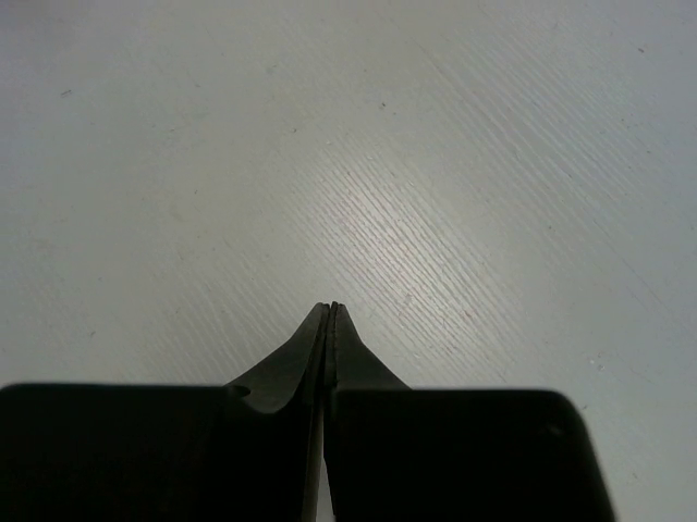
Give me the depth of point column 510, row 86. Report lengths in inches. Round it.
Approx. 10 inches
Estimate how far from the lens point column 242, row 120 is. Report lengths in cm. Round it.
Approx. 25 centimeters
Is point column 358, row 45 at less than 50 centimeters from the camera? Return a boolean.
True
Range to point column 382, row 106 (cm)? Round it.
Approx. 25 centimeters
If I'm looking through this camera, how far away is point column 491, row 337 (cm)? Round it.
Approx. 23 centimeters
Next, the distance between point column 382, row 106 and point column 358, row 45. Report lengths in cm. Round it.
Approx. 4 centimeters
